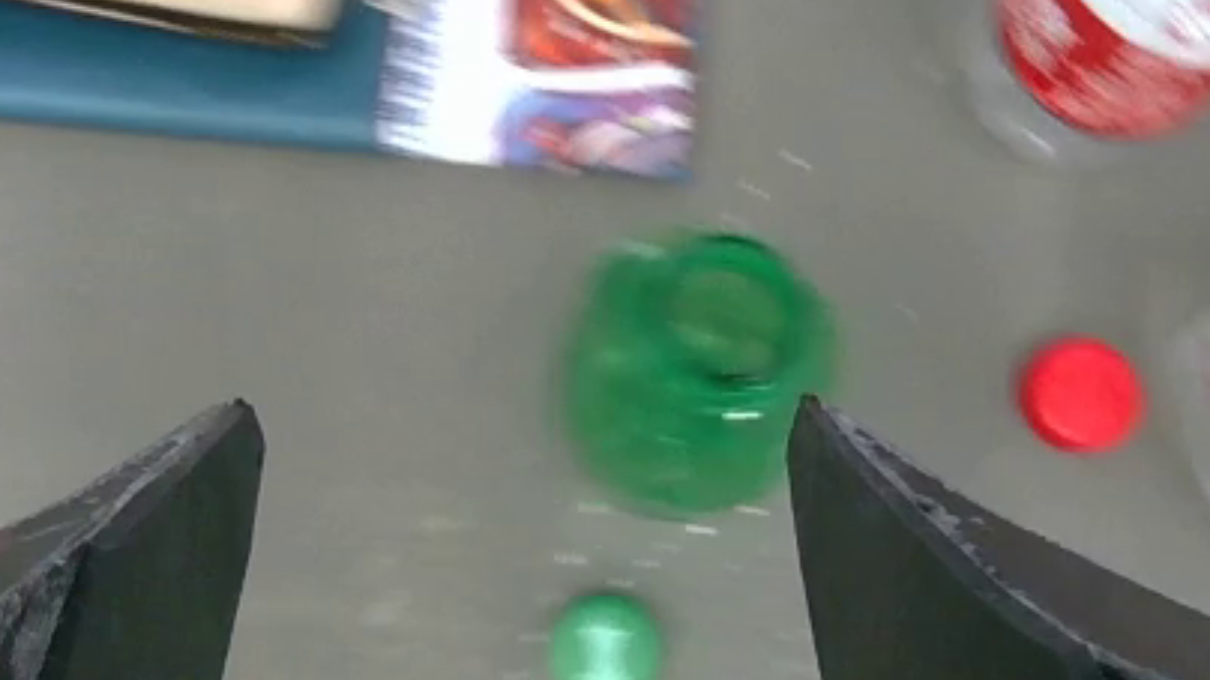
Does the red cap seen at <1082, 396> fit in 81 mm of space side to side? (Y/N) Y
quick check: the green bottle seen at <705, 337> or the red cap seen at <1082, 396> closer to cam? the green bottle
